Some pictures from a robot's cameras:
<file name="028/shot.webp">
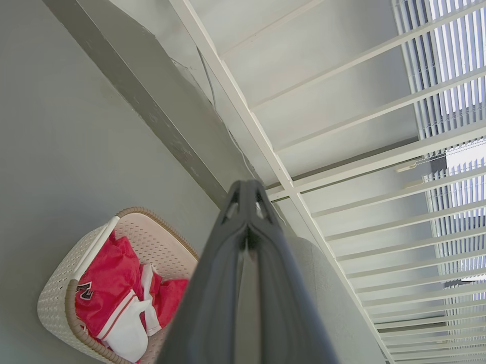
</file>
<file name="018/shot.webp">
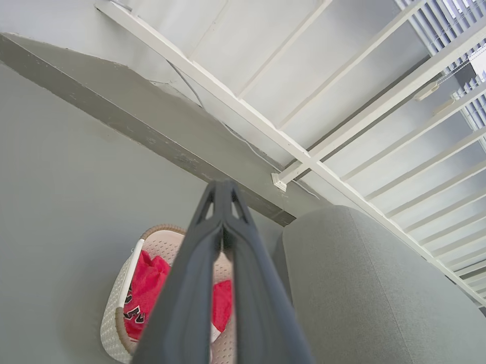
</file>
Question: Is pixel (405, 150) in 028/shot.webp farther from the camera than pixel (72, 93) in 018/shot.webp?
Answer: Yep

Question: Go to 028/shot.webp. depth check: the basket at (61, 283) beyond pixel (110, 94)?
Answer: Nope

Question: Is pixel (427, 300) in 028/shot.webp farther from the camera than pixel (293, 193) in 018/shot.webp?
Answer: Yep

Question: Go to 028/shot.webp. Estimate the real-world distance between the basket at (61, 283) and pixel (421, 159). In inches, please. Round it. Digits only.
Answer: 45

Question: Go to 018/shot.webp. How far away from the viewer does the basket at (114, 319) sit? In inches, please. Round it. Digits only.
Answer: 13

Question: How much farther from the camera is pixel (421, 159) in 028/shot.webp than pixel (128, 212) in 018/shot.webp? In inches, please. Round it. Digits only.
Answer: 15

